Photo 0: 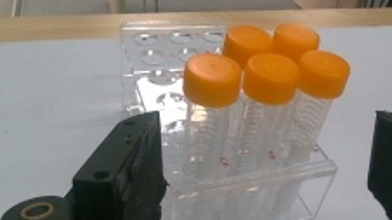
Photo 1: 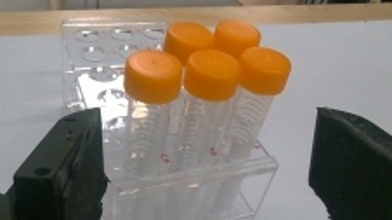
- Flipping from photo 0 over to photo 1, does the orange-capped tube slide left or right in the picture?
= left
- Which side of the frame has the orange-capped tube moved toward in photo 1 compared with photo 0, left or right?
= left
